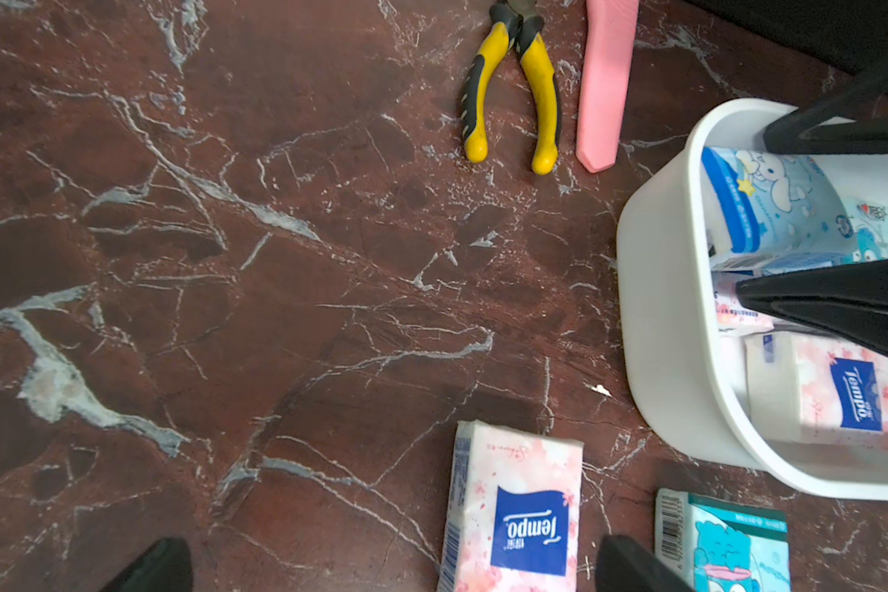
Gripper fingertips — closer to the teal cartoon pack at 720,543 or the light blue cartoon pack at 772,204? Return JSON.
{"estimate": "teal cartoon pack"}

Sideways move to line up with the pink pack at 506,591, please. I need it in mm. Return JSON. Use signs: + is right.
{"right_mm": 43}

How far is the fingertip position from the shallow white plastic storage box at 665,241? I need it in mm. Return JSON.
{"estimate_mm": 180}

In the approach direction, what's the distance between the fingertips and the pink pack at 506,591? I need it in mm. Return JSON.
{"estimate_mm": 39}

